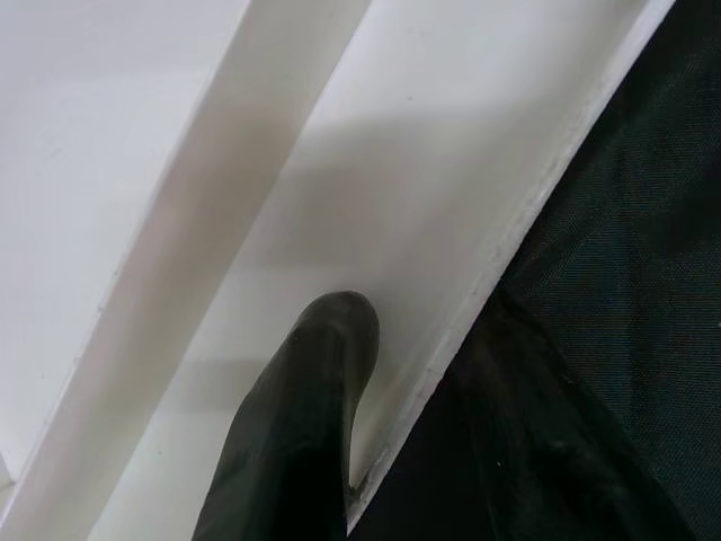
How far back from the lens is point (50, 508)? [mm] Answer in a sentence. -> Measured from the camera, point (50, 508) is 119 mm away.
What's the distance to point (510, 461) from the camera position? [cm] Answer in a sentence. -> The distance between the lens and point (510, 461) is 6.4 cm.
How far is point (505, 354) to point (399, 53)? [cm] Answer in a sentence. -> The 3D distance between point (505, 354) and point (399, 53) comes to 8.0 cm.
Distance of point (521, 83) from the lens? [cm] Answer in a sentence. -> Measured from the camera, point (521, 83) is 9.7 cm away.
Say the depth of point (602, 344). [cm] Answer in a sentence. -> Relative to the camera, point (602, 344) sits at a depth of 9.6 cm.
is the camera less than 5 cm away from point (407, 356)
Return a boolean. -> false
